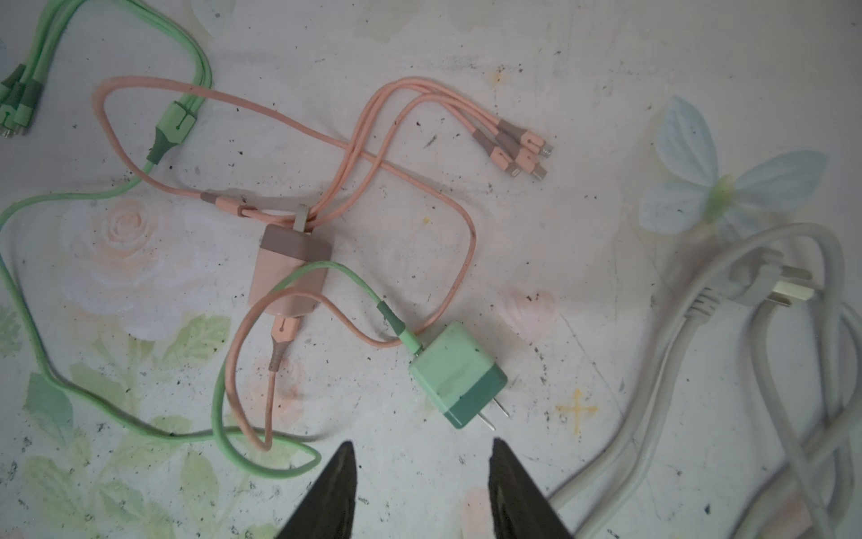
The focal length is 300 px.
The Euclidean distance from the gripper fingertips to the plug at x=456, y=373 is 3.1 in.
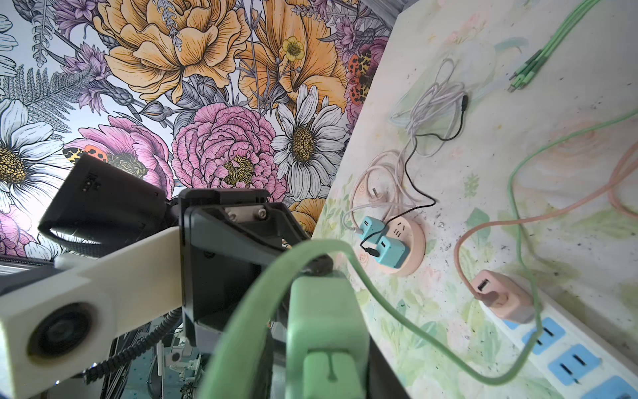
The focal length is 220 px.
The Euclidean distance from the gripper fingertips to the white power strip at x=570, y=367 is 9.8 in.
